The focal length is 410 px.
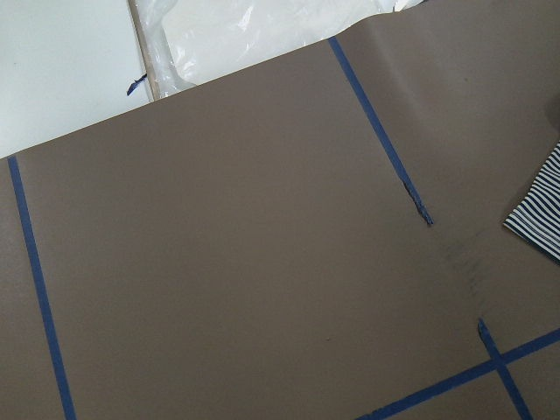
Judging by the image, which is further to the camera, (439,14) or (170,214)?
(439,14)

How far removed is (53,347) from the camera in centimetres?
41.1

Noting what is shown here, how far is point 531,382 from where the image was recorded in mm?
384

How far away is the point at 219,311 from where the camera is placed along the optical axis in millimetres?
414

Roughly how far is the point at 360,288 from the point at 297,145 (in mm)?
171

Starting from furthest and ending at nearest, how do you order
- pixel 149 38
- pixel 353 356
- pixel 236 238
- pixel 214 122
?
pixel 149 38 > pixel 214 122 > pixel 236 238 > pixel 353 356

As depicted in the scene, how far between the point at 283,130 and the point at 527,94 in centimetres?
28.3

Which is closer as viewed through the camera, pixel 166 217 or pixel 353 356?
pixel 353 356

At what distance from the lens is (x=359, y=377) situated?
0.392 m

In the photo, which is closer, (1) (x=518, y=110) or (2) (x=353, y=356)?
(2) (x=353, y=356)

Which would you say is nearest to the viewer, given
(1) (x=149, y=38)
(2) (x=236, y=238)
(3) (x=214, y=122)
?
(2) (x=236, y=238)

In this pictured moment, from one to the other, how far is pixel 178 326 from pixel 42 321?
0.142m

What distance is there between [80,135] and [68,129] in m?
0.136

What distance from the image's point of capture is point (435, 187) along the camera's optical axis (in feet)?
1.442

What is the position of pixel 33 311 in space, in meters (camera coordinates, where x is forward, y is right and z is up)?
(0.422, -0.257, -0.103)

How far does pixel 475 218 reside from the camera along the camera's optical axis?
42.9 centimetres

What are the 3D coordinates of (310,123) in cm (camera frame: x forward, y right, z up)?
(46.7, 3.4, 10.2)

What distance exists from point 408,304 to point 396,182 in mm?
130

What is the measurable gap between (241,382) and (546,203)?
365mm

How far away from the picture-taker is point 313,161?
454mm

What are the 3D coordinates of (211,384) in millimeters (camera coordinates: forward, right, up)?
(396, -67, -168)

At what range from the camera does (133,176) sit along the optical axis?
0.458 m

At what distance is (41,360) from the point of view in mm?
408
